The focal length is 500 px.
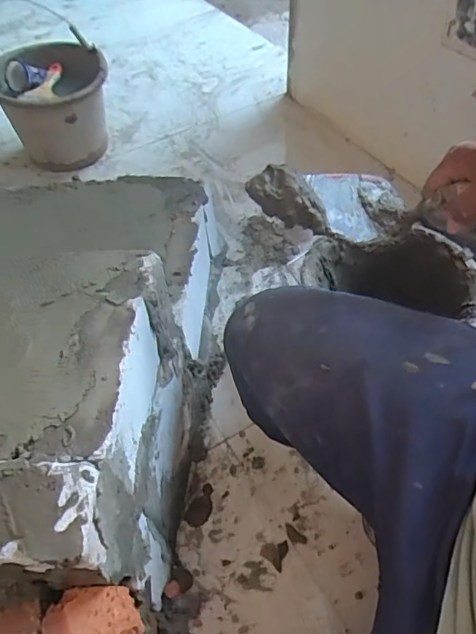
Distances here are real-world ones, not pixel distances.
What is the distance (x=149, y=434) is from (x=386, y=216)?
33.9 cm

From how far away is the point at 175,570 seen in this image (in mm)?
623

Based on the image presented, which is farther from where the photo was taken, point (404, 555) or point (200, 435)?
point (200, 435)

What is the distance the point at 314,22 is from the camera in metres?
1.169

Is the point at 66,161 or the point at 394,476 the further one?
the point at 66,161

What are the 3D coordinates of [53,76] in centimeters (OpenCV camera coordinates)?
(-42.1, -54.7, 117.2)

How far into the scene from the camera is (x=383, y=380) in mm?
466

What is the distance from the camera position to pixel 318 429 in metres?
0.500

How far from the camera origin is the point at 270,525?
669 millimetres

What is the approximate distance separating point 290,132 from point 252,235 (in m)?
0.397

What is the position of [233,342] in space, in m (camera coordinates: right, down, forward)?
(-0.005, 0.029, 0.572)

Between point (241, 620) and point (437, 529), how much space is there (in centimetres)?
32.6

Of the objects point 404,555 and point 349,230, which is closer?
point 404,555

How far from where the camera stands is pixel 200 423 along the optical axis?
76.9 cm

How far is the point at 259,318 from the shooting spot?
22.02 inches

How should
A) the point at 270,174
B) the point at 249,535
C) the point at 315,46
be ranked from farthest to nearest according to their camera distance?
1. the point at 315,46
2. the point at 249,535
3. the point at 270,174

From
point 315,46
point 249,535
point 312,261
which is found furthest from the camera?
point 315,46

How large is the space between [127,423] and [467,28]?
842 millimetres

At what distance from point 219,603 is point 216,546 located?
0.068m

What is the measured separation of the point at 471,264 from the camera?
2.431ft

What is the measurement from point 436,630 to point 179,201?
70.6cm

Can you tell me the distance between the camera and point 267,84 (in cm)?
143.8

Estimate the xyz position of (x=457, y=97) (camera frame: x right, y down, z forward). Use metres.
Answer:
(0.431, -0.430, 1.009)
